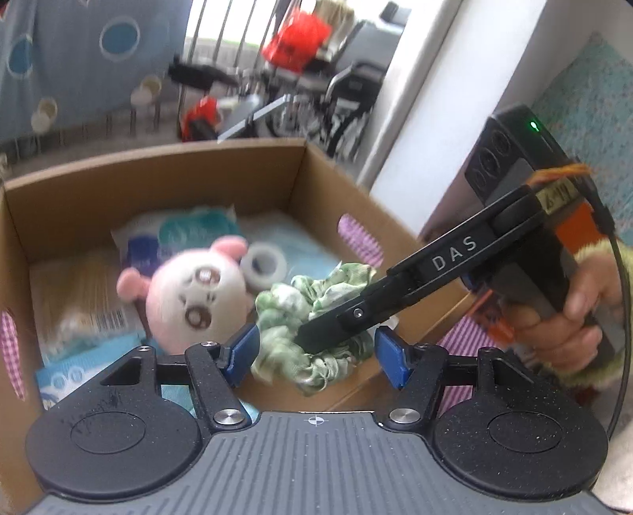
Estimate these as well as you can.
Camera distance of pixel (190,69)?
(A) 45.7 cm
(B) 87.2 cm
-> B
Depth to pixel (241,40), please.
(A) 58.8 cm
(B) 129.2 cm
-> B
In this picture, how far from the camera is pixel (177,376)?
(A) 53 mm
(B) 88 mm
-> B
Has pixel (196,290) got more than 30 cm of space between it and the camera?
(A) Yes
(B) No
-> B
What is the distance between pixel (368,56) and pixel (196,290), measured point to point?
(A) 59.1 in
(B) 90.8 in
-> A
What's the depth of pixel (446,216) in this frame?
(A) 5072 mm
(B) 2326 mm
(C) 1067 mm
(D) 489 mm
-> C
